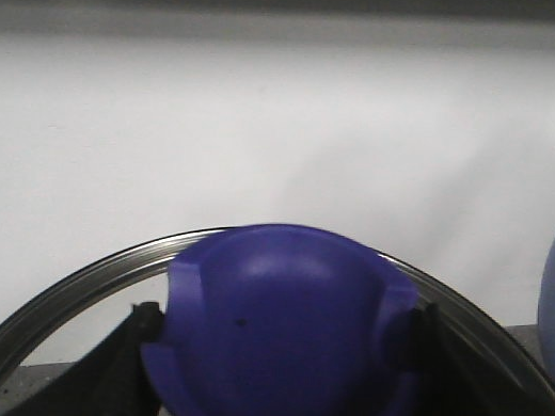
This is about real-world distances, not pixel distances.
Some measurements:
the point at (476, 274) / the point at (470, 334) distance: 301 mm.
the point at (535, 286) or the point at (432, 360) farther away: The point at (535, 286).
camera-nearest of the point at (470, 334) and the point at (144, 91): The point at (470, 334).
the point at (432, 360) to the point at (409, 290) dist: 16 mm.
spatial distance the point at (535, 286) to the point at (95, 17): 414 mm.
